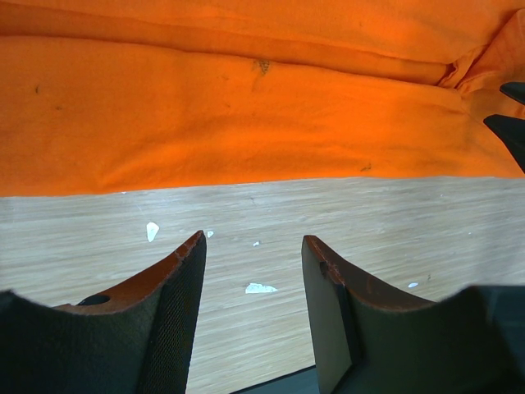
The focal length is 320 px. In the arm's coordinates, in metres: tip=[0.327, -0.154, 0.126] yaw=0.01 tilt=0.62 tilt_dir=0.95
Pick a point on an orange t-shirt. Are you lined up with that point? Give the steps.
Orange t-shirt: pixel (134, 94)
Where the gripper would land, going straight down: (199, 171)
Error right in the image ≈ -0.039 m
Error up in the image ≈ 0.057 m
Image right, in the arm's axes = (cos(yaw), sin(yaw)) = (cos(0.01), sin(0.01)) = (1.000, 0.010)
Image up, in the arm's axes = (-sin(yaw), cos(yaw)) = (-0.010, 1.000)
Move = error right × image right + error up × image up = -0.039 × (1.000, 0.010) + 0.057 × (-0.010, 1.000) = (-0.040, 0.057) m
Goal = tip + move = (0.327, -0.154) + (-0.040, 0.057) = (0.287, -0.097) m
Length of the move = √((-0.040)² + 0.057²) = 0.070 m
Lined up (within 0.02 m)? 0.070 ≥ 0.02, so no
